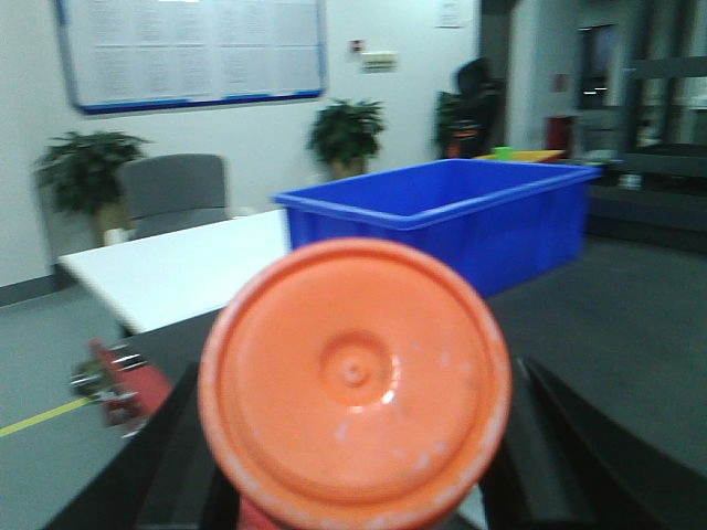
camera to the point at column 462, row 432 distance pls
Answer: About 9.0 centimetres
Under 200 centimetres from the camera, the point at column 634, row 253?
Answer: Yep
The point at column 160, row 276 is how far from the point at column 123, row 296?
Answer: About 12.5 centimetres
